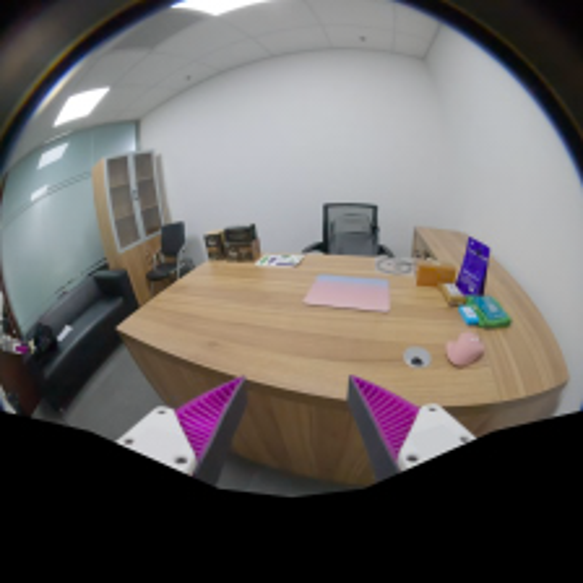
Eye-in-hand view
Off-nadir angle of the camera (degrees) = 62°
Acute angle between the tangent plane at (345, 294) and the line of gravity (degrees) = 89°
